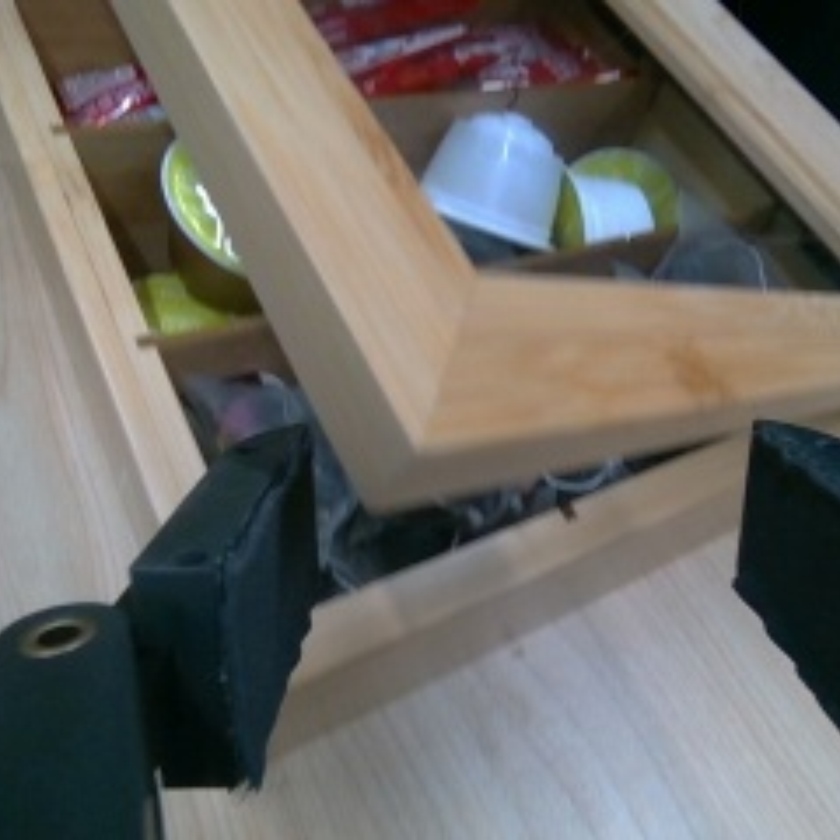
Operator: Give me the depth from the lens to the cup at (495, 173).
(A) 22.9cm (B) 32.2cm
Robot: A
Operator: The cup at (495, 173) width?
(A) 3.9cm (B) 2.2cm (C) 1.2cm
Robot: A
